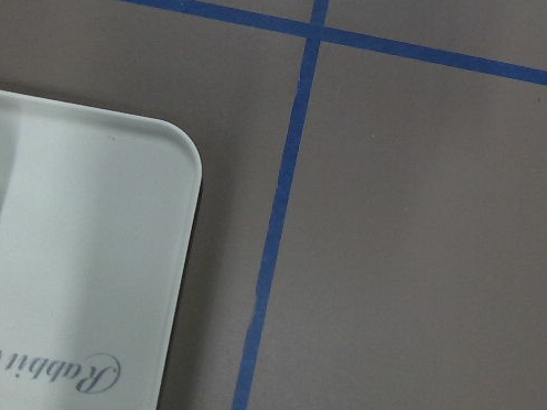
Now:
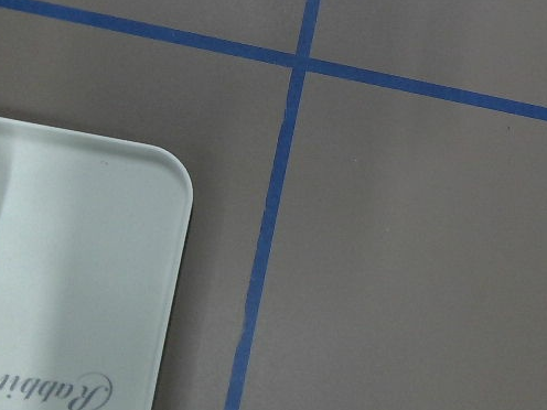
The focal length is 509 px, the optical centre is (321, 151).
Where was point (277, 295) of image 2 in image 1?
[290, 278]
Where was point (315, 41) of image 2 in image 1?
[331, 8]
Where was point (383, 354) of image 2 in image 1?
[402, 341]
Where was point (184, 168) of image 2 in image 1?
[193, 143]
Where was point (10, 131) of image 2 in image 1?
[15, 106]
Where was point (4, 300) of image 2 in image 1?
[12, 278]
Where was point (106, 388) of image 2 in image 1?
[114, 369]
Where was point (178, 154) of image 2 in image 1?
[186, 129]
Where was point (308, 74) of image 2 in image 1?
[323, 44]
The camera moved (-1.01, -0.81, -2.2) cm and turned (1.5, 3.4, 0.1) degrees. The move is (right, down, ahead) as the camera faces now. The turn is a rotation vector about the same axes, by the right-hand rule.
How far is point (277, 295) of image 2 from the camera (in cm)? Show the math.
Same point in image 1: (290, 278)
Lens distortion: small
Without the rotation = (290, 278) rotated by (-1.5, -3.4, -0.1) degrees = (259, 293)
Shift in x = 259 - 277 = -18 px
Pixels from centre = 259 - 321 = -62 px
Depth = (focal length × move right - pixels from centre × move ahead) / shift = (509 × (-1.01) - (-62) × (-2.2)) / (-18) = (-514.09 - 136.4) / (-18) = -650.49 / (-18) = 36.1 cm
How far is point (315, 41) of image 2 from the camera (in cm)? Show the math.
Same point in image 1: (331, 8)
Lens distortion: small
Without the rotation = (331, 8) rotated by (-1.5, -3.4, -0.1) degrees = (301, 22)
Shift in y = 22 - 41 = -19 px
Pixels from centre = 22 - 151 = -129 px
Depth = (focal length × move down - pixels from centre × move ahead) / shift = (509 × (-0.81) - (-129) × (-2.2)) / (-19) = (-412.29 - 283.8) / (-19) = -696.09 / (-19) = 36.6 cm
